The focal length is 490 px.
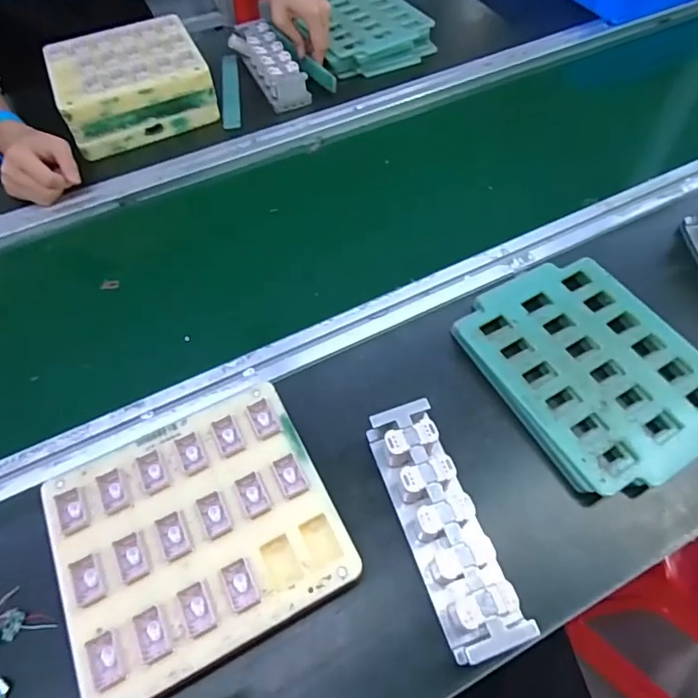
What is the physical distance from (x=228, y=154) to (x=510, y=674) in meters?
0.701

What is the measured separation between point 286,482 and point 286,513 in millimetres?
24

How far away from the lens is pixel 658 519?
16.46 inches

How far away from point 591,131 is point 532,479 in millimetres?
804

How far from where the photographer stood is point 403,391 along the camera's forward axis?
0.479 metres

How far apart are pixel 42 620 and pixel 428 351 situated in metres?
0.405

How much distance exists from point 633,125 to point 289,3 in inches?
28.32

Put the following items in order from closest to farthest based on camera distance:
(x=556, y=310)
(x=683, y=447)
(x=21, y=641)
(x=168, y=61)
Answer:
(x=21, y=641)
(x=683, y=447)
(x=556, y=310)
(x=168, y=61)

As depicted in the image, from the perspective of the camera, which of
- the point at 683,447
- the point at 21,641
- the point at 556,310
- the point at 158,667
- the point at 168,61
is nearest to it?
the point at 158,667

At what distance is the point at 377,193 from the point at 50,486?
0.559 metres

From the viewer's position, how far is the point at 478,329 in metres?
0.493

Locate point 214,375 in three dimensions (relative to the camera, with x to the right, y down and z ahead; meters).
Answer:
(-0.136, 0.027, 0.494)

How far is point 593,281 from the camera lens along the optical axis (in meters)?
0.517

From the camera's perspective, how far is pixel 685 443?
426mm

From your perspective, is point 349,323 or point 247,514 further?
point 349,323

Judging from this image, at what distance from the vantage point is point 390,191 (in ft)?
2.426

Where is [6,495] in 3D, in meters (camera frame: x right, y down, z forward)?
(-0.305, 0.131, 0.437)

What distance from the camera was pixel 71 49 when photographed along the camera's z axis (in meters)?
0.705

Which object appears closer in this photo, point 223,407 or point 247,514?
point 247,514

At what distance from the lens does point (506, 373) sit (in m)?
0.462

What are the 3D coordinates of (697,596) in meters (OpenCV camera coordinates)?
(0.435, 0.309, 0.610)

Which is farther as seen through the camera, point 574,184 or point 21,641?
point 574,184

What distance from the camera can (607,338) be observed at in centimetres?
48.4
